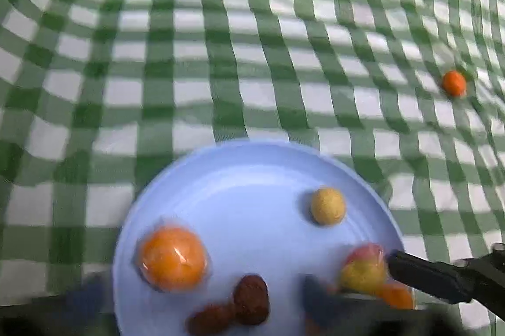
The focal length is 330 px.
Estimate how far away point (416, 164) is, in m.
0.265
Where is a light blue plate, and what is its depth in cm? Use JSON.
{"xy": [236, 186], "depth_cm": 22.7}
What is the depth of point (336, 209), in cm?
21.4
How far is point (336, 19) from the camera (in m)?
0.360
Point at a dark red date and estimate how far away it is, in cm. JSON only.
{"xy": [210, 320], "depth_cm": 17.9}
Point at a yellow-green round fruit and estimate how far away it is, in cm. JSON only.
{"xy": [364, 276], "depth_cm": 18.9}
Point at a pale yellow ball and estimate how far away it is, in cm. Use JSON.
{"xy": [327, 205], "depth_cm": 21.5}
